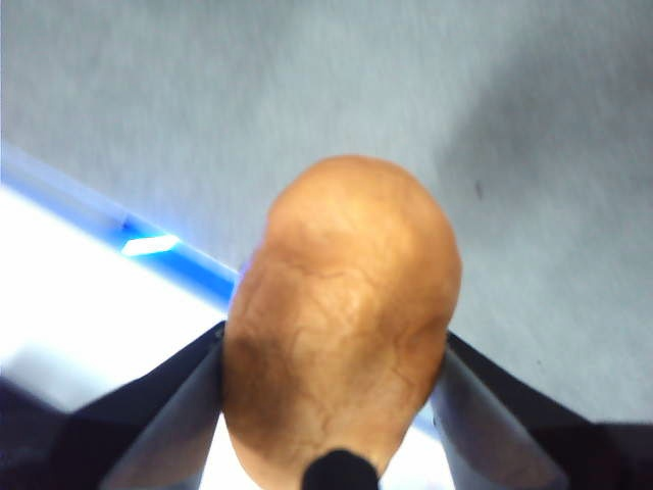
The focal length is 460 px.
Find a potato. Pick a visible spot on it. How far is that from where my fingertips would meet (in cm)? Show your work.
Where the fingertips would meet: at (334, 332), depth: about 13.4 cm
Potato: at (341, 310), depth: about 9.1 cm
Ahead = object depth - fingertip depth = 9.1 - 13.4 = -4.3 cm
Right of the fingertips: about 0.1 cm
Down from the fingertips: about -1.3 cm
Total distance = sqrt(ahead^2 + right^2 + down^2) = sqrt((-4.3)^2 + 0.1^2 + (-1.3)^2) = 4.5 cm
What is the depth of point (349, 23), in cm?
28.1
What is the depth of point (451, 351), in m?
0.111
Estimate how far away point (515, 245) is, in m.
0.297
